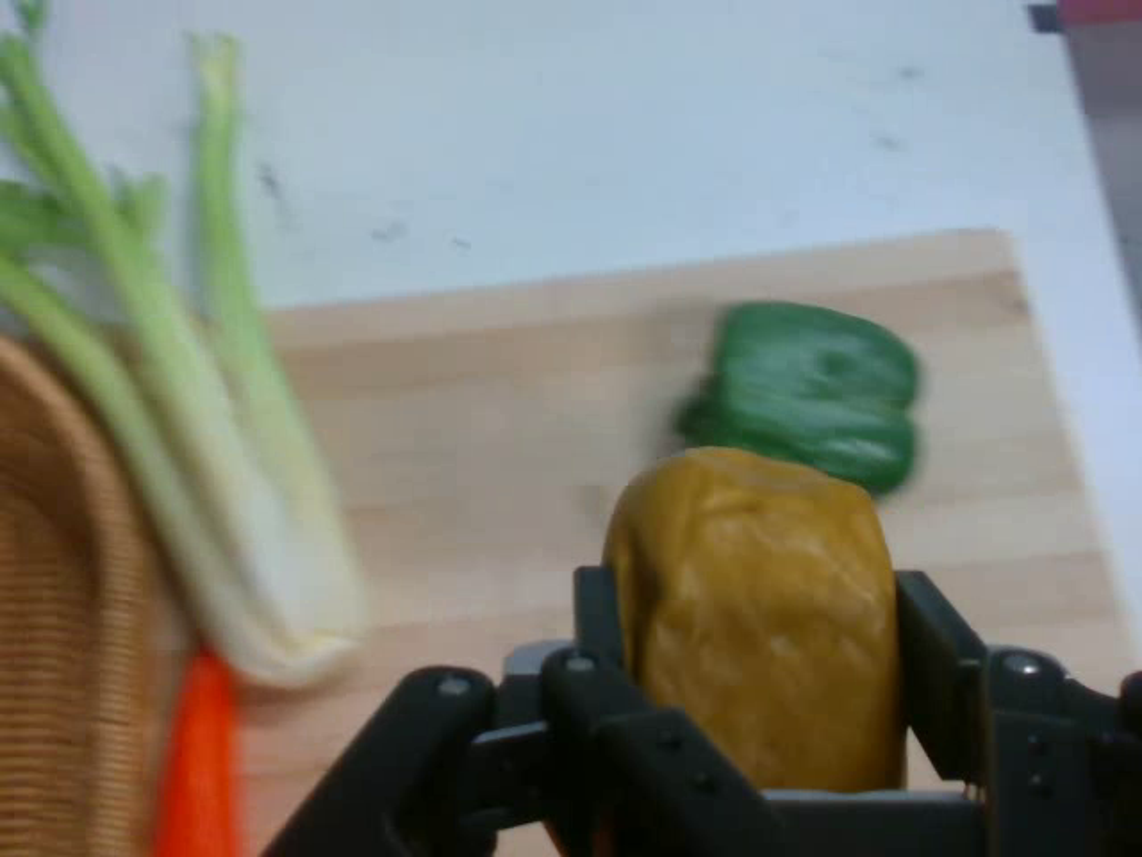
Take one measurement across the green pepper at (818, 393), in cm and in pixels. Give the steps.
Physical size ≈ 7.7 cm
Edges: (709, 364), (914, 419)
Apparent size = √((914 − 709)² + (419 − 364)²) = 212 px
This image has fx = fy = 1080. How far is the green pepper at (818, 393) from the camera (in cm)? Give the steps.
Depth = focal length × physical size ÷ apparent size = 1080 × 7.7 ÷ 212 = 39.2 cm
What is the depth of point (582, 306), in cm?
46.3
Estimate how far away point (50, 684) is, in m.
0.409
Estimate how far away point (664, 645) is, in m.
0.156
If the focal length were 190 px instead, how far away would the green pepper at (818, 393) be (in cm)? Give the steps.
Depth = focal length × physical size ÷ apparent size = 190 × 7.7 ÷ 212 = 6.9 cm
